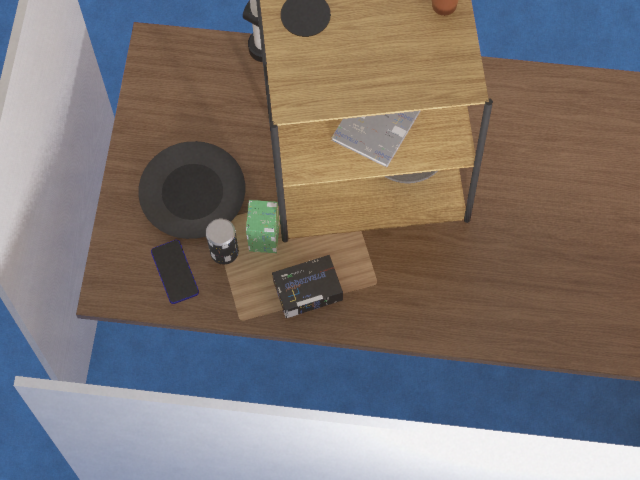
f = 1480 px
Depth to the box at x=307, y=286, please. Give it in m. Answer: 3.33 m
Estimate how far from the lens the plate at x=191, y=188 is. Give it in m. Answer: 3.48 m
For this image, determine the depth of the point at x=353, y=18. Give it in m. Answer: 2.98 m
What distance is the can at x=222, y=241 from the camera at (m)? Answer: 3.30 m
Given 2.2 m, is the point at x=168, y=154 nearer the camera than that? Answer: no
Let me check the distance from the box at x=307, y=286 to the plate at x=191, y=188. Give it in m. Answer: 0.39 m
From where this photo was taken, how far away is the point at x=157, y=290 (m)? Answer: 3.39 m
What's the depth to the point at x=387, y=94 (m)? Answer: 2.92 m
